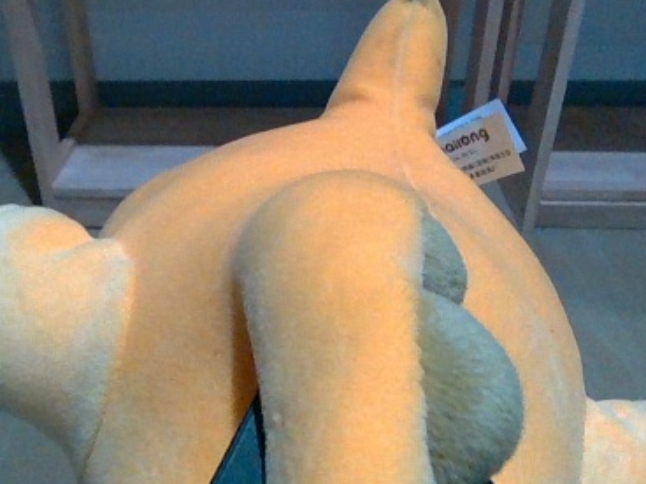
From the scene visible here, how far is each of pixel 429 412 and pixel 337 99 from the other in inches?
6.01

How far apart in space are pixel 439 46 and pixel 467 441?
17.4 centimetres

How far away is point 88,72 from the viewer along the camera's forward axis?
1.278 m

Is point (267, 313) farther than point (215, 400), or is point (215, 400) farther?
point (215, 400)

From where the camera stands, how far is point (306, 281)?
0.075m

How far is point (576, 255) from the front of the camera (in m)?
1.051

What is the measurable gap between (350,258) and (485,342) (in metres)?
0.016

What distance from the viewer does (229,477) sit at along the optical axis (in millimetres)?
69

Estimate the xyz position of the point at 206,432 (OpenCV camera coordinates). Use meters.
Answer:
(-0.019, 0.030, 0.111)

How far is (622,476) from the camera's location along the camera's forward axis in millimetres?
166

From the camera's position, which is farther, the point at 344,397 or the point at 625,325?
the point at 625,325

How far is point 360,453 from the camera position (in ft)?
0.213

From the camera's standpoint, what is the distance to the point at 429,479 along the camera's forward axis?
0.066 meters

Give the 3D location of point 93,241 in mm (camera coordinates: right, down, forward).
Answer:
(-53, 0, 158)

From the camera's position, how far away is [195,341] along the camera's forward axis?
0.119 meters

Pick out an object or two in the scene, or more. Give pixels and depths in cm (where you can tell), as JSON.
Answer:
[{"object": "yellow-orange soft plush animal", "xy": [160, 334], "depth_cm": 12.6}, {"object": "small white printed tag", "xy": [481, 144]}]

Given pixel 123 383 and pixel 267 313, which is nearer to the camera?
pixel 267 313
